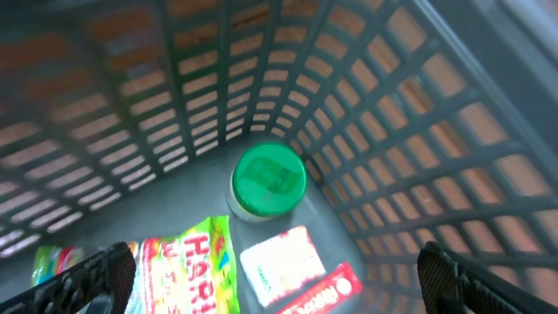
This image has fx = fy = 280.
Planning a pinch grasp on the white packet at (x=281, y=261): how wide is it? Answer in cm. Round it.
About 8 cm
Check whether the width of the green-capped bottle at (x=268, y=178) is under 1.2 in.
No
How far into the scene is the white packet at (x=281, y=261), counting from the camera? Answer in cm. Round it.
About 29 cm
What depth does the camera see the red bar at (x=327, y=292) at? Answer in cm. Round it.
About 30 cm
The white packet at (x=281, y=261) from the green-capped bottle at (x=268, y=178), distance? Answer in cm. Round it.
About 10 cm
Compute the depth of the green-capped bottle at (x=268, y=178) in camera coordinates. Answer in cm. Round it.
About 25 cm
